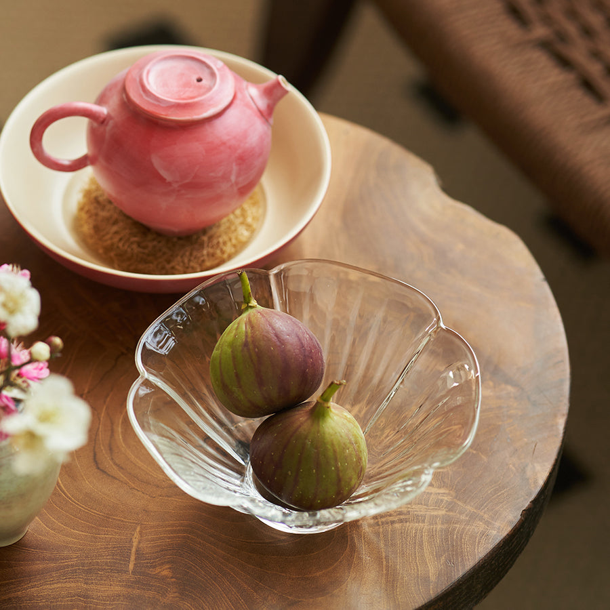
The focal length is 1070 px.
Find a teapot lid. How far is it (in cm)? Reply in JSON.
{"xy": [180, 85], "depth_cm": 56.0}
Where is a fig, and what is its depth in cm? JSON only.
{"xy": [265, 360], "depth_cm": 47.5}
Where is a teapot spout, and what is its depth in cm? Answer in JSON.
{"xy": [268, 95], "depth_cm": 58.8}
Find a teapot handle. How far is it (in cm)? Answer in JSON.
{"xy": [56, 116], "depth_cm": 56.4}
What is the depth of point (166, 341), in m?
0.519
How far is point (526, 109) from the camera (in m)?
0.777
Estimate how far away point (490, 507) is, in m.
0.529
